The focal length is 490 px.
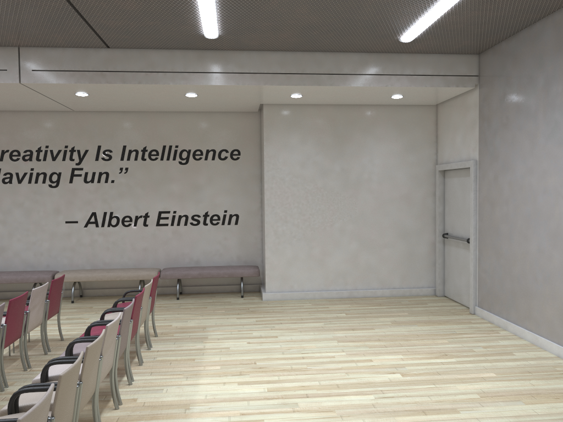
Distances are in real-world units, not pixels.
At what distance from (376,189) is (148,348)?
4.91m

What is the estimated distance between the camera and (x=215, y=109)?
906cm

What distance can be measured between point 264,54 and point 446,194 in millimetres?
4127

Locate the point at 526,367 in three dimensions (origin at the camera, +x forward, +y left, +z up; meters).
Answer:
(5.31, -2.67, -1.70)

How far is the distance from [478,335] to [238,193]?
500 cm

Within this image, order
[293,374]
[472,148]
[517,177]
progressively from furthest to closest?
1. [472,148]
2. [517,177]
3. [293,374]

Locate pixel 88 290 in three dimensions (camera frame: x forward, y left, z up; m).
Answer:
(9.25, 3.67, -1.50)

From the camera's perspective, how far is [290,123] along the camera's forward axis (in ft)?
28.6

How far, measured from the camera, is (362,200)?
8893 mm

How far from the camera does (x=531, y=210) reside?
6.16m

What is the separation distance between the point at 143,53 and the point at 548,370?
6477 millimetres

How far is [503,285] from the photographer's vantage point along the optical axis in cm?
683

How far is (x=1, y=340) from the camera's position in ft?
16.0

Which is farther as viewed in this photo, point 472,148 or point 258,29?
point 472,148

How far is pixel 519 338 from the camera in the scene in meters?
6.35

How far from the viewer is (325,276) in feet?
29.1

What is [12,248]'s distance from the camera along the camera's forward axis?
9149 millimetres

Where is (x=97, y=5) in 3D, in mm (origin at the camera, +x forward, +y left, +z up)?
(5325, 2015, 2248)

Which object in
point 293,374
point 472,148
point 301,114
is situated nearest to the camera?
point 293,374

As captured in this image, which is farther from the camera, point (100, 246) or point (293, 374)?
point (100, 246)

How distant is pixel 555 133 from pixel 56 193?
8.24 meters

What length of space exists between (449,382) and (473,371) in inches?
18.6

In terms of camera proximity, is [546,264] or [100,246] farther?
[100,246]
